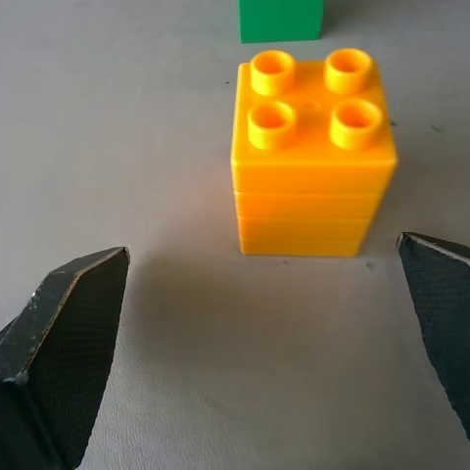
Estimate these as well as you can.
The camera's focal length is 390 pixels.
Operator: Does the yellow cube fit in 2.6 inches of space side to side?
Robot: yep
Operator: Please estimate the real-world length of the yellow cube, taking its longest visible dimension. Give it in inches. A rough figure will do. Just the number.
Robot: 2
